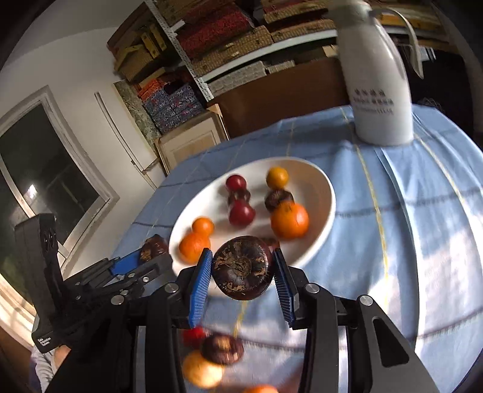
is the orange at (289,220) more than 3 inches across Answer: nope
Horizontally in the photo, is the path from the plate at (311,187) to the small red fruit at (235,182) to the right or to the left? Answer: left
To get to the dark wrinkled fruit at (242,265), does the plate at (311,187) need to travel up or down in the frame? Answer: down
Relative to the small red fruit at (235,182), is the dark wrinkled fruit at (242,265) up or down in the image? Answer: down
